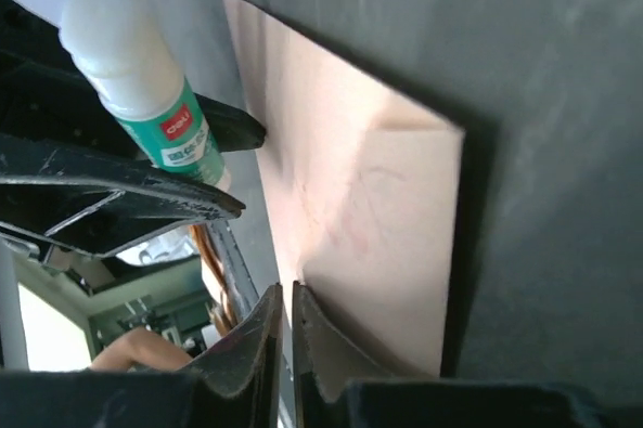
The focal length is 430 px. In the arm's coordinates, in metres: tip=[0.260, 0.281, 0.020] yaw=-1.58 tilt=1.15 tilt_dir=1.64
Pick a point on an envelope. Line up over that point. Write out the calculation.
Envelope: pixel (359, 163)
Spot straight below the gripper: (300, 289)
Gap right in the picture ≈ 0.020 m
Gap up in the picture ≈ 0.078 m
Picture right, in the arm's axes = (cos(yaw), sin(yaw)) = (cos(-1.58), sin(-1.58)) = (-0.009, -1.000)
Picture up, in the arm's axes = (-sin(yaw), cos(yaw)) = (1.000, -0.009)
Move = gap right × picture right + gap up × picture up = 0.020 × (-0.009, -1.000) + 0.078 × (1.000, -0.009) = (0.078, -0.021) m
Goal = tip + move = (0.260, 0.281) + (0.078, -0.021) = (0.338, 0.260) m
Distance to move = √(0.078² + (-0.021)²) = 0.081 m
Lined up to begin with (within 0.02 m)? 0.081 ≥ 0.02, so no
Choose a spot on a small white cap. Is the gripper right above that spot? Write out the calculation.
Small white cap: pixel (114, 41)
Spot straight below the gripper: (300, 289)
Gap right in the picture ≈ -0.015 m
Gap up in the picture ≈ 0.090 m
Picture right, in the arm's axes = (cos(yaw), sin(yaw)) = (cos(-1.58), sin(-1.58)) = (-0.009, -1.000)
Picture up, in the arm's axes = (-sin(yaw), cos(yaw)) = (1.000, -0.009)
Move = gap right × picture right + gap up × picture up = -0.015 × (-0.009, -1.000) + 0.090 × (1.000, -0.009) = (0.090, 0.014) m
Goal = tip + move = (0.260, 0.281) + (0.090, 0.014) = (0.350, 0.295) m
Distance to move = √(0.090² + 0.014²) = 0.091 m
Lined up (within 0.02 m)? 0.091 ≥ 0.02, so no
